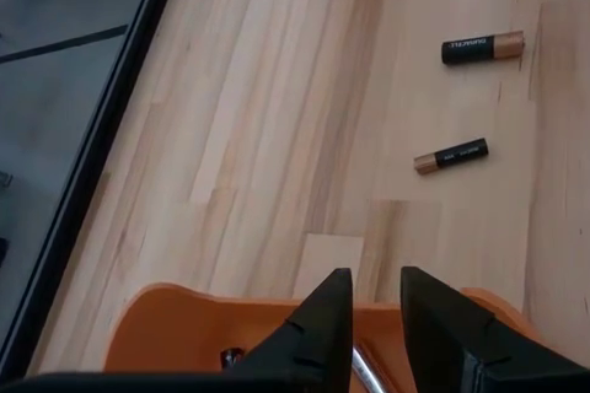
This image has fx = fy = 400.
Looking down the gripper's axis, how far ahead of the tips is the silvery battery near <376, 389>? Give it in cm. Number only.
6.1
Do we move right or left to line up with the silvery battery near <376, 389>?
right
